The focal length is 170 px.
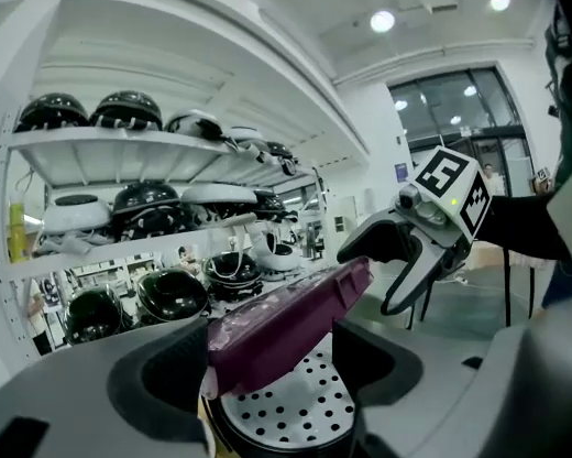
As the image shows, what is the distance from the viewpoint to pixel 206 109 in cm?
155.0

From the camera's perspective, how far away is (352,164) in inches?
169.20

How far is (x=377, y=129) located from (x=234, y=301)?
497.1 cm

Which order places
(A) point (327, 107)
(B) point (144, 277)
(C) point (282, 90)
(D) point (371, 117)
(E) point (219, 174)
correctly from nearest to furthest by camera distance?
(B) point (144, 277) < (E) point (219, 174) < (C) point (282, 90) < (A) point (327, 107) < (D) point (371, 117)

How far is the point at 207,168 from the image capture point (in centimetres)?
97.4

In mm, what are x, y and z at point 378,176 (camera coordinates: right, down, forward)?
(2385, -1341, 3939)

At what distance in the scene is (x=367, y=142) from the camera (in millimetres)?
3985

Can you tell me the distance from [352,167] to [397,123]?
5.405 ft

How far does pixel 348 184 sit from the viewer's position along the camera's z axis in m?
4.43

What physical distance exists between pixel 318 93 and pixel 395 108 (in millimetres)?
3265

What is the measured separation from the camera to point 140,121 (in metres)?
0.41

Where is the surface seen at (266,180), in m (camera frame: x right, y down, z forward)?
(-0.185, -0.485, 1.597)

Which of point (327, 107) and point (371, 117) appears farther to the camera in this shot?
point (371, 117)

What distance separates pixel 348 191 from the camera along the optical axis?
4.44m

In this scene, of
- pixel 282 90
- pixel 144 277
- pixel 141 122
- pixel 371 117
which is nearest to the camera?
pixel 141 122

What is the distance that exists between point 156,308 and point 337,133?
2.87 metres

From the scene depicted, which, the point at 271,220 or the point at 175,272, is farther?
the point at 271,220

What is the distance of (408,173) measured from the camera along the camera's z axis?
350.9 cm

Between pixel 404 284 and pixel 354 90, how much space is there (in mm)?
5871

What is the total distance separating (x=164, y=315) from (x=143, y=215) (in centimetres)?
43.1

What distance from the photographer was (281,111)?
1987mm

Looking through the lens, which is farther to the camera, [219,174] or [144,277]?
[219,174]

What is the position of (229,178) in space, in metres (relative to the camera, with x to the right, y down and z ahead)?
(-0.480, -0.435, 1.347)
